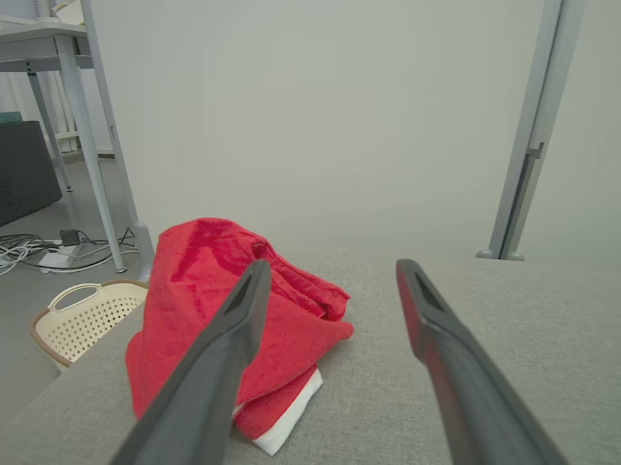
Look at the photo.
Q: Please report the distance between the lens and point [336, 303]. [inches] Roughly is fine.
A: 11 in
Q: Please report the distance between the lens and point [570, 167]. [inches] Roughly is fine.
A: 25 in
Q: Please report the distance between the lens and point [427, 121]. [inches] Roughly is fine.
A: 27 in
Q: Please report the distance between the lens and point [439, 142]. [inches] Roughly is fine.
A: 27 in
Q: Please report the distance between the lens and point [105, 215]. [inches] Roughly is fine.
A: 45 in
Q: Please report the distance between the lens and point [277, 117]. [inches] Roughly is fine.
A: 30 in
